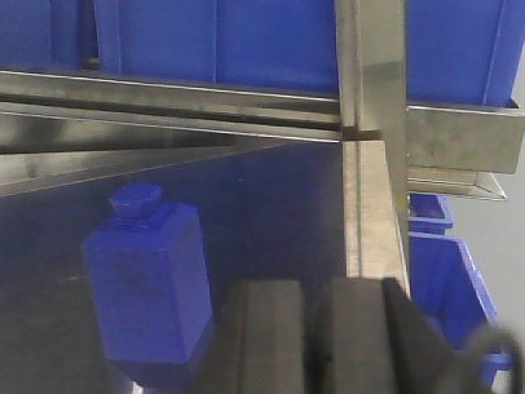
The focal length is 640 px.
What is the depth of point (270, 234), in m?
0.450
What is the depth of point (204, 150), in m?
0.619
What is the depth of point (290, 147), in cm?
60.9
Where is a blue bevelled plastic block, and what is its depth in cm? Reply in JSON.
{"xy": [144, 253], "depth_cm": 30.3}
